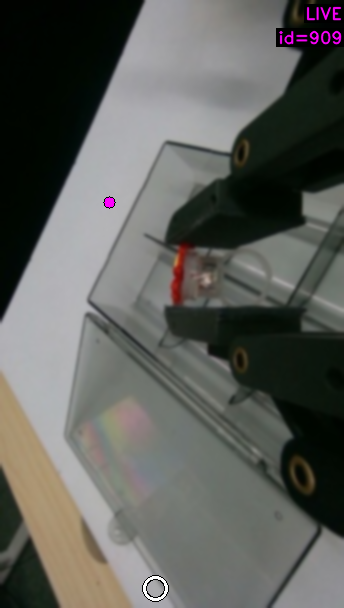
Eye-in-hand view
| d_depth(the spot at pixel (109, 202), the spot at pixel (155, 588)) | 0.100 meters. |
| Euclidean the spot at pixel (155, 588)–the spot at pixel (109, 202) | 0.303 meters. |
